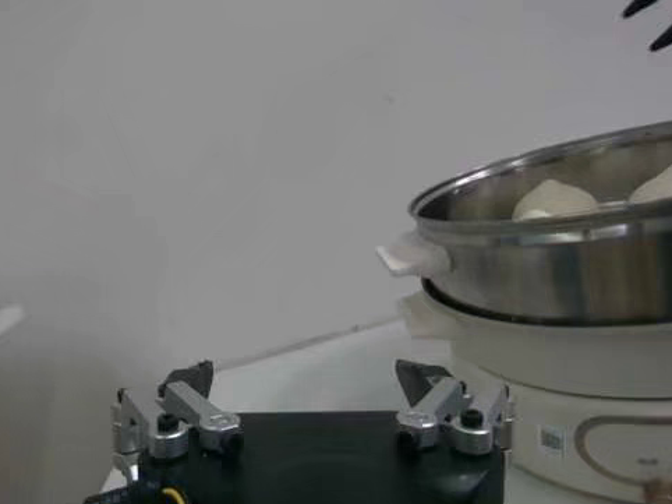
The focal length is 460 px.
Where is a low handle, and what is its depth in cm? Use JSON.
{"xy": [411, 256], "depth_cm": 37.2}
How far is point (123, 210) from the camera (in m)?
0.706
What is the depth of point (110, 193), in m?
0.700
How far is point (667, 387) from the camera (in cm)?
28.0
